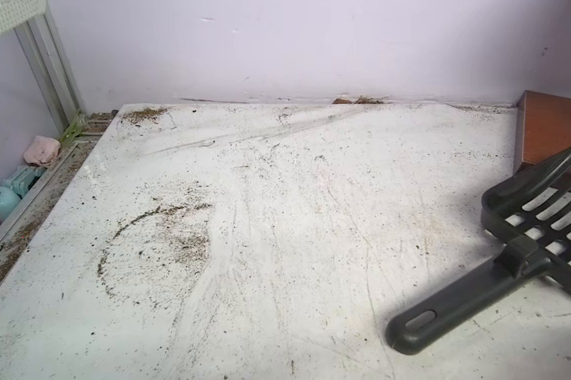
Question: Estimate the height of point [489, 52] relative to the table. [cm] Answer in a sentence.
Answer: It's 4.9 centimetres up.

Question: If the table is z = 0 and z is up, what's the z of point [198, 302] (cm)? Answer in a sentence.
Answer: Its height is 0.0 centimetres.

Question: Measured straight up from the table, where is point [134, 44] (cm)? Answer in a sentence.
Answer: Its height is 6.2 centimetres.

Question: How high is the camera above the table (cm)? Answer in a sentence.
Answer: The camera is at 18.5 centimetres.

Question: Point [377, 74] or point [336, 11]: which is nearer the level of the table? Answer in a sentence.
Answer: It's point [377, 74].

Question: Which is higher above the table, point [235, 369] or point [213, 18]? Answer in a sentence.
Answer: Point [213, 18] is higher.

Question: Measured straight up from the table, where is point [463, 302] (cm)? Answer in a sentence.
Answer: Its height is 1.6 centimetres.

